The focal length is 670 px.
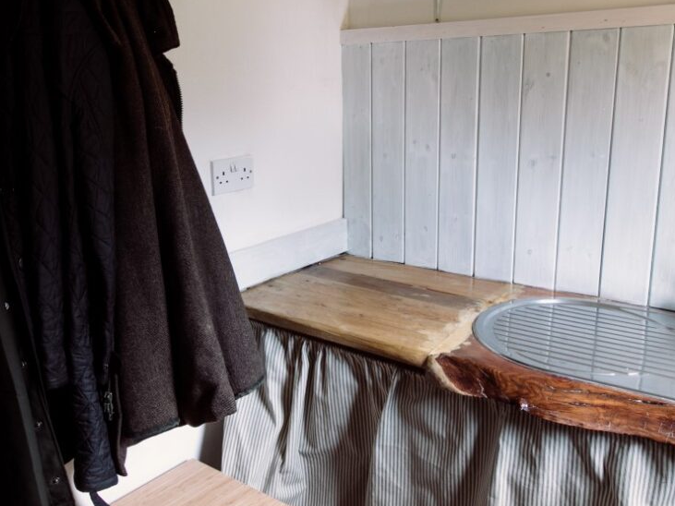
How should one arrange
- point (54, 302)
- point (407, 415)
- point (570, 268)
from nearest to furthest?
point (54, 302)
point (407, 415)
point (570, 268)

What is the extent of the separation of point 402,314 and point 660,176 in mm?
666

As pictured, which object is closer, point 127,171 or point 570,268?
point 127,171

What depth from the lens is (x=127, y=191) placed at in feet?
3.69

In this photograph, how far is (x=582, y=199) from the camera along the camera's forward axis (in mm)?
1657

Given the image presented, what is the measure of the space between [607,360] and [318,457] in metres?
0.69

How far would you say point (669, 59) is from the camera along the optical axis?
1.48 m

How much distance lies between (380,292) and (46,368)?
2.86ft

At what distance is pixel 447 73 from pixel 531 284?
0.61m

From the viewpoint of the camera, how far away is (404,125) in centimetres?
190

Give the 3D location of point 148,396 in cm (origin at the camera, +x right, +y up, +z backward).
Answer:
(-33, -25, -115)

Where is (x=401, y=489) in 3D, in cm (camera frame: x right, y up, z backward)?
(14, -51, -149)

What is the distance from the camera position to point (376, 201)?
201cm

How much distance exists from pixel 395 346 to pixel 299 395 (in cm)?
32

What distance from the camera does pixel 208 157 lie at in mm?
1600

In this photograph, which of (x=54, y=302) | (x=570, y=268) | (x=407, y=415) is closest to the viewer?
(x=54, y=302)

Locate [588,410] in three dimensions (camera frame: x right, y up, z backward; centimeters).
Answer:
(43, -27, -119)

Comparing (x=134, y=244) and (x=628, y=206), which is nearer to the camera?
(x=134, y=244)

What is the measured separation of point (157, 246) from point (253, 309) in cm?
51

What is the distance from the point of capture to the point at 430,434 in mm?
1427

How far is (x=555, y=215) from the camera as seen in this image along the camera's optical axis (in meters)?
1.70

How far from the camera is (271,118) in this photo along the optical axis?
5.76 feet
